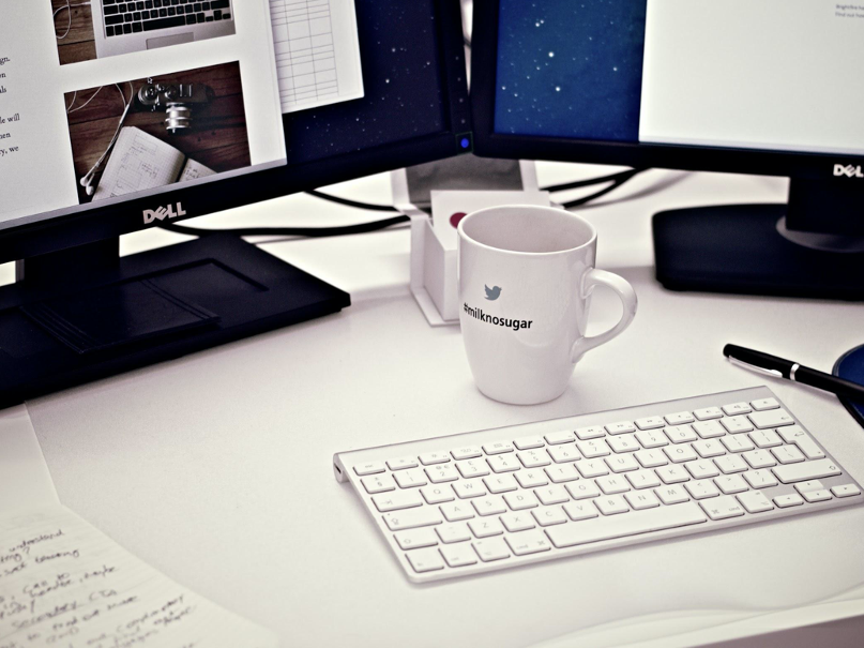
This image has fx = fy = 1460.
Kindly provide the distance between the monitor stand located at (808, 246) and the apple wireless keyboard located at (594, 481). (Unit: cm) 35.3
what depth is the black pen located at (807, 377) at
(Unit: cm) 92.3
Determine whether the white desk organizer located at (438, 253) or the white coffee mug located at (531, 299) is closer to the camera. white coffee mug
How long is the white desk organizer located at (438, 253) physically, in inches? 4.9
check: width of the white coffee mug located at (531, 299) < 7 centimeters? no
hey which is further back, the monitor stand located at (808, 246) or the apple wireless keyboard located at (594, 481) monitor stand
